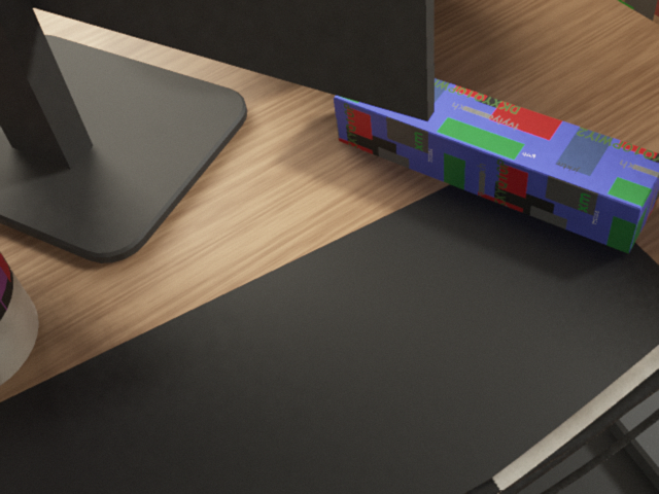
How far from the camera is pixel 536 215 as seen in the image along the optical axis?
1.756ft

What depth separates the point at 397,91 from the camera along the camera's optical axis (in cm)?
41.8

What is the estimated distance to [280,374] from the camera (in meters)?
0.486

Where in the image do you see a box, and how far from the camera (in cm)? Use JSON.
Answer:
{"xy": [516, 161], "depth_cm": 51.4}

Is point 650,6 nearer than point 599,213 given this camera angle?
No

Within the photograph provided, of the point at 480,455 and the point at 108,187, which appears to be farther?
the point at 108,187

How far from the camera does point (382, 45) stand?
0.401 meters

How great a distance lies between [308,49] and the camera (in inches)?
16.83

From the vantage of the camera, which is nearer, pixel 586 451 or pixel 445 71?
pixel 586 451

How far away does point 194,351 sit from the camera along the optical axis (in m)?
0.502

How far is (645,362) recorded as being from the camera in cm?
27.0

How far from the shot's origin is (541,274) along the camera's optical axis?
511 millimetres

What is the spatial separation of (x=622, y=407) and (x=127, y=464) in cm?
27.9

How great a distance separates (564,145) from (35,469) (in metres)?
0.354

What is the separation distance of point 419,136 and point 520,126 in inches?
2.46

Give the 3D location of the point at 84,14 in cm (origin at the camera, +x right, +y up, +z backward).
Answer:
(-14.1, 13.4, -49.8)

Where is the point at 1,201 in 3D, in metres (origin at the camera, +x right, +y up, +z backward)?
(-0.221, 0.031, -0.581)

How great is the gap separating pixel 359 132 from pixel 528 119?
0.366ft
